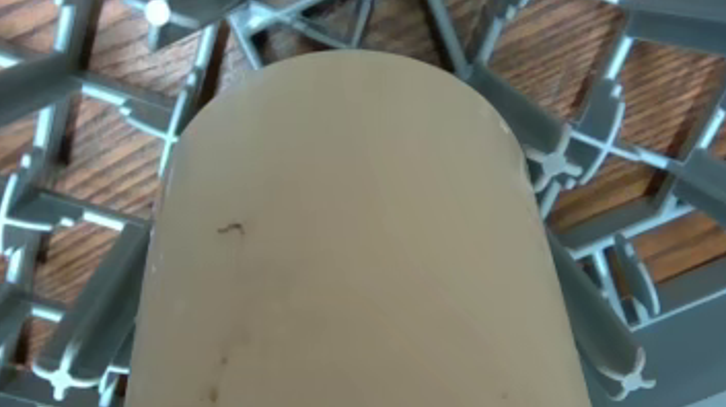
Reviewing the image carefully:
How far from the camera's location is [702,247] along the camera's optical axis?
23.3 cm

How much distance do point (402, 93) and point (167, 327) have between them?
0.147 feet

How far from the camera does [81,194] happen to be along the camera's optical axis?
0.691 ft

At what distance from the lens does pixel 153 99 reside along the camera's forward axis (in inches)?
7.67

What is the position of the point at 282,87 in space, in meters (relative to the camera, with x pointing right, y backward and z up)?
(-0.011, -0.095, 0.016)

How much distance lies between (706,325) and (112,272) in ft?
0.58

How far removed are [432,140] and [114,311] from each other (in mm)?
89

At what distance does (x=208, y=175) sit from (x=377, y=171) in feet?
0.07

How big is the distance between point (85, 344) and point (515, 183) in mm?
91

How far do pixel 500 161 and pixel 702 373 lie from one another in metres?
0.14

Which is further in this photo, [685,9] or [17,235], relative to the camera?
[17,235]

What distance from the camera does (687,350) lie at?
0.20 meters

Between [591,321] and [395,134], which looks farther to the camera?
[591,321]

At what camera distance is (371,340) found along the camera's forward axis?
7.0 centimetres

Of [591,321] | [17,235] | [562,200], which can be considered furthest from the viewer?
[562,200]

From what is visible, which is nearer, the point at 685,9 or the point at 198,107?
the point at 685,9

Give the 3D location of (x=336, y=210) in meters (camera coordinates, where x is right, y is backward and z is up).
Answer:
(-0.003, -0.080, -0.001)

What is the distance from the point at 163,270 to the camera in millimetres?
85

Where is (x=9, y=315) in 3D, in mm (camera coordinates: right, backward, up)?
(-107, -198, -34)

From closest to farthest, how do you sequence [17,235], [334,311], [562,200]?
1. [334,311]
2. [17,235]
3. [562,200]

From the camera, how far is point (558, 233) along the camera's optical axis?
22.5 centimetres

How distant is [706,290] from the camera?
0.22 metres

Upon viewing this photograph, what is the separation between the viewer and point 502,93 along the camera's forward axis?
15.1cm
